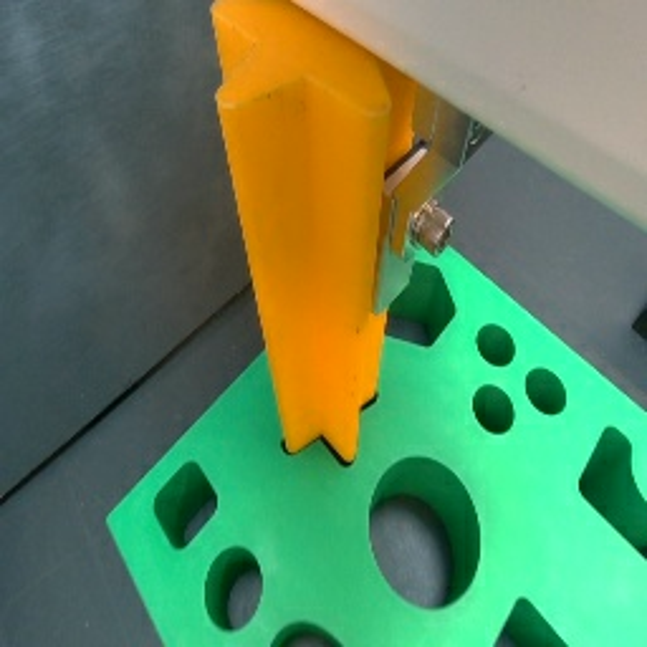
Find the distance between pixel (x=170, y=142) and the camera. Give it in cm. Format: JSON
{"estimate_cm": 27.3}
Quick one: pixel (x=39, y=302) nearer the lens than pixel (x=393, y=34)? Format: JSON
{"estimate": false}
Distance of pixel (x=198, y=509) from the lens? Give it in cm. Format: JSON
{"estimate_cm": 23.4}
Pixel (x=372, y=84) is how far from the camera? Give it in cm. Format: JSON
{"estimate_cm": 8.9}
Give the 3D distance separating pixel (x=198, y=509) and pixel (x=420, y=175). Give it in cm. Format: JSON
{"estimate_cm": 19.6}
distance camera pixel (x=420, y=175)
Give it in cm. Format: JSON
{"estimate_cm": 10.6}
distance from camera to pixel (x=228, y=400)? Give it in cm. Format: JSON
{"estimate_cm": 22.0}
